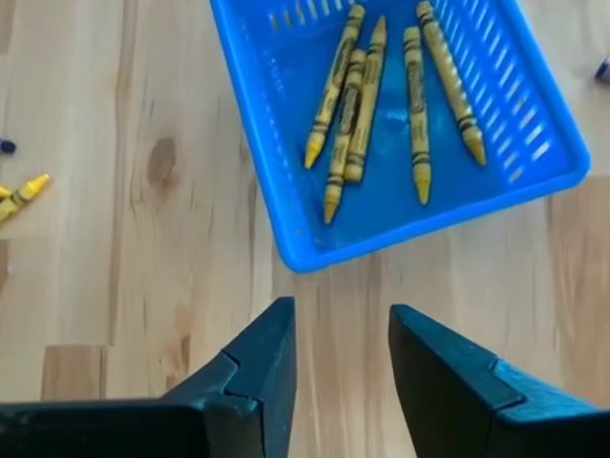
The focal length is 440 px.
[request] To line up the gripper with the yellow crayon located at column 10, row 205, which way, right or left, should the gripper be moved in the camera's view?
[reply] Left
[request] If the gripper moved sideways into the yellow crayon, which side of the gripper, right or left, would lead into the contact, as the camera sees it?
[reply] Left
